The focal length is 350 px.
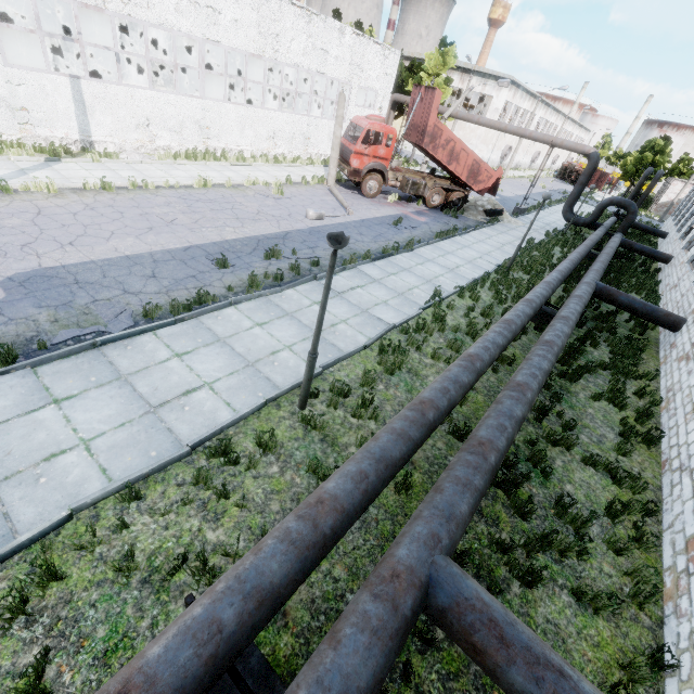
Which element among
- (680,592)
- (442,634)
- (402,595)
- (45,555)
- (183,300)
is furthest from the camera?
(183,300)

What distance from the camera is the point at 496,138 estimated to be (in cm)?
4725

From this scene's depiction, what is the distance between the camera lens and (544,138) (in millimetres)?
24141

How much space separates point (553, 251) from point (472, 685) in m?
22.1

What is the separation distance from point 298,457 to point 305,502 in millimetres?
1851

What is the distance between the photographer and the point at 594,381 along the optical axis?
9.73 meters

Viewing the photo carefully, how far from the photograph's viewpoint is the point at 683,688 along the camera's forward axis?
13.3ft

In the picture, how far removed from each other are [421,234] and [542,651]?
16.4 meters

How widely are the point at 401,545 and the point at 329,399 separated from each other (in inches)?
125

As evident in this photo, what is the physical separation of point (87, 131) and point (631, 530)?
2297 centimetres

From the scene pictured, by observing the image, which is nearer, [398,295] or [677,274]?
[398,295]

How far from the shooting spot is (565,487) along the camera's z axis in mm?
6449

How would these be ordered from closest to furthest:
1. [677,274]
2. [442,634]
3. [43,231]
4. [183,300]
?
[442,634], [183,300], [43,231], [677,274]

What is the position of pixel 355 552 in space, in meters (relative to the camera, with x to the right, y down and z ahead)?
(0.11, 2.79, 4.72)

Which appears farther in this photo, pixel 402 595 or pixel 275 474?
pixel 275 474

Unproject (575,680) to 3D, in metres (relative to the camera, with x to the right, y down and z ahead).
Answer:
(2.02, 2.95, 3.07)

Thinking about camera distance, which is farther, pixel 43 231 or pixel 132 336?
pixel 43 231

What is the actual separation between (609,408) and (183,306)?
10776 millimetres

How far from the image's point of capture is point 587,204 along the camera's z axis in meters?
43.6

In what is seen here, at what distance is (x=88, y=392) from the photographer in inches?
227

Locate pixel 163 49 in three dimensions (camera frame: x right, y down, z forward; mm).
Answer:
(-12870, -20842, 24297)

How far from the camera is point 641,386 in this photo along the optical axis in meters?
10.1

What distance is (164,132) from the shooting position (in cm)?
1781
